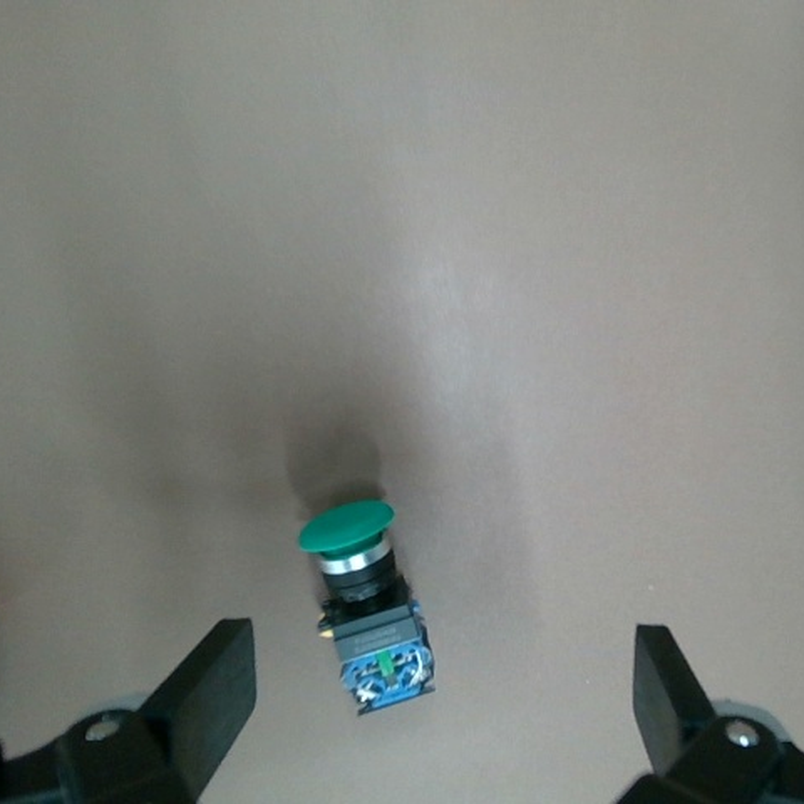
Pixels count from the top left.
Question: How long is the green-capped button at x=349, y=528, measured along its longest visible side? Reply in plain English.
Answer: The estimated length of the green-capped button at x=349, y=528 is 0.037 meters.

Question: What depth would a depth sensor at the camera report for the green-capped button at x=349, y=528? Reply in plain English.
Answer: The range from the camera to the green-capped button at x=349, y=528 is 0.250 meters.

